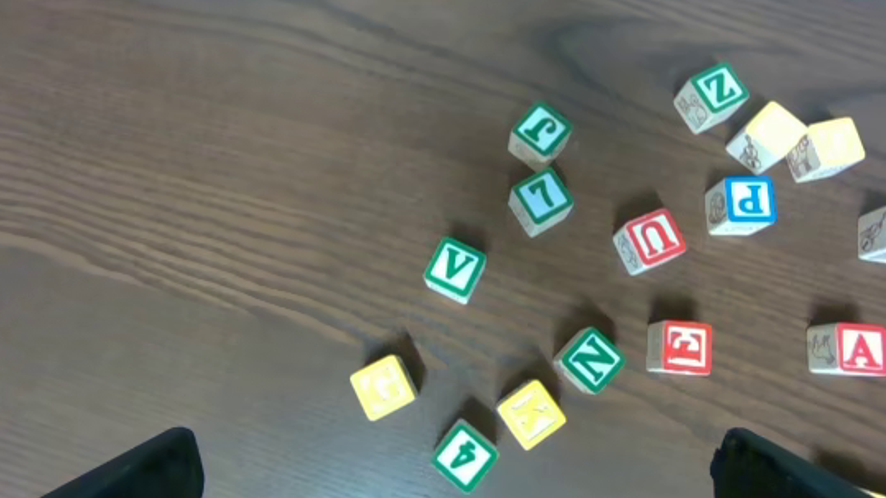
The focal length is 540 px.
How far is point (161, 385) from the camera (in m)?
0.353
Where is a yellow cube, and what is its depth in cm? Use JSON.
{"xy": [531, 413], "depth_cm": 31.5}
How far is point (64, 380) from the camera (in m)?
0.355
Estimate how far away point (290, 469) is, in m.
0.341
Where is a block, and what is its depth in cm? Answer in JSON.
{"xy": [714, 92], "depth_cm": 35.1}
